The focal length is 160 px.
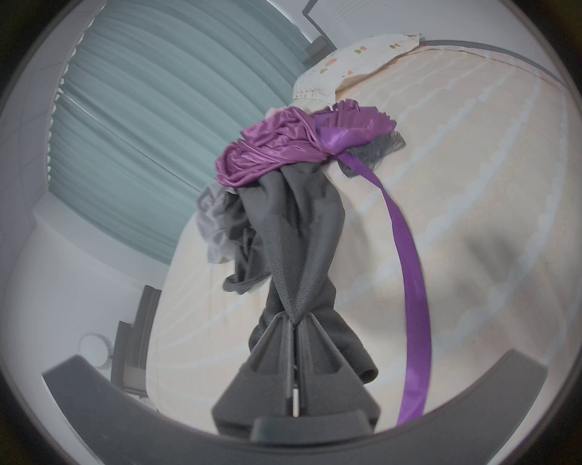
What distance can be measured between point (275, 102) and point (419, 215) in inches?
57.10

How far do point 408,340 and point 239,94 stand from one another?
5.134ft

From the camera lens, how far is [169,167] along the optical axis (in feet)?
4.08

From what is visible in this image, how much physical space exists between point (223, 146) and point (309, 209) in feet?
4.76

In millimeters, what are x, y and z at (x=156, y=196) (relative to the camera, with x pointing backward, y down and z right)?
(-1414, -403, -1505)

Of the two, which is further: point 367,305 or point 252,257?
point 252,257

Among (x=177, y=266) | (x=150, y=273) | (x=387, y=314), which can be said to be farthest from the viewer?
(x=150, y=273)

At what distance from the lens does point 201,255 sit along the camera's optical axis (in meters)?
0.52

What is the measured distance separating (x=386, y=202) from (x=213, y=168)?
1596mm

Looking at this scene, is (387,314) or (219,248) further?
(219,248)

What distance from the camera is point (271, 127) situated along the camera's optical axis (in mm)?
251

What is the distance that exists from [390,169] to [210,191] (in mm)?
344

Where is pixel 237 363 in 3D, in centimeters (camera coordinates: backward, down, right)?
(-18.2, 19.1, -7.7)

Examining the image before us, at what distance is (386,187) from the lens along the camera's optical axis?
159mm

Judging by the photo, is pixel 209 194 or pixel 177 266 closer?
pixel 209 194

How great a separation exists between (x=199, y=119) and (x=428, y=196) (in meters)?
1.58

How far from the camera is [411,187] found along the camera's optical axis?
0.448 feet

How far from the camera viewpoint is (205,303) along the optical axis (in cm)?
32.9

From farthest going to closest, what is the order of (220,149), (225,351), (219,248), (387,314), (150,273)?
(150,273)
(220,149)
(219,248)
(225,351)
(387,314)

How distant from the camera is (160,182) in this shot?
1316mm

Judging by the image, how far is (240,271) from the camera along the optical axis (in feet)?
0.78

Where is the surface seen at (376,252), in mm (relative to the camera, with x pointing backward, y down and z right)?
(-138, 19, 82)

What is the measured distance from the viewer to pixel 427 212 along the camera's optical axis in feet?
0.38
